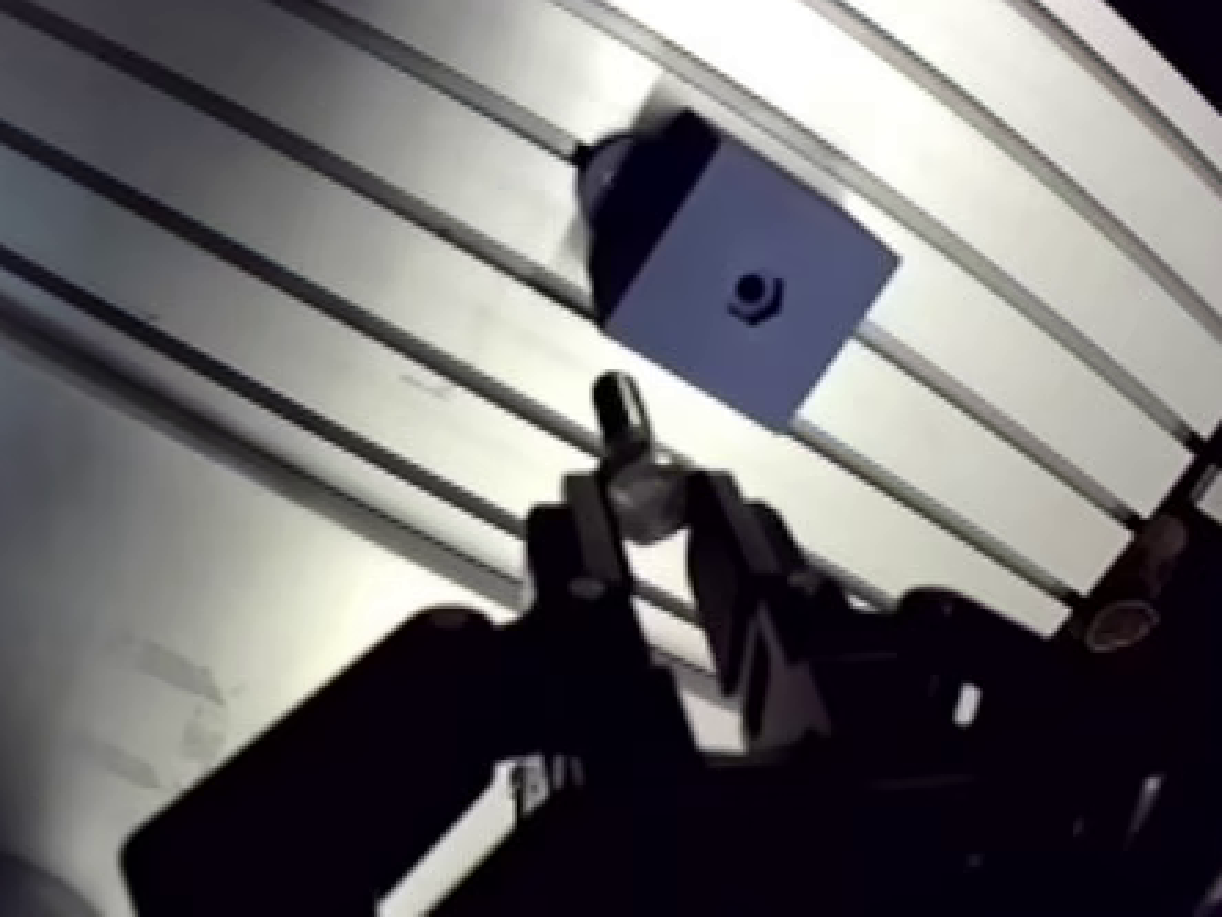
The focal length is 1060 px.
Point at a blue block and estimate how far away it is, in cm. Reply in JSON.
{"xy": [733, 268], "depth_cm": 32.9}
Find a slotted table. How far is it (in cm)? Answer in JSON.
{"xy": [127, 183], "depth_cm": 39.8}
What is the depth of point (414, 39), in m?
0.371
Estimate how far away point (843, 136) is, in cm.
37.5
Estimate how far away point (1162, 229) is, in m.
0.378
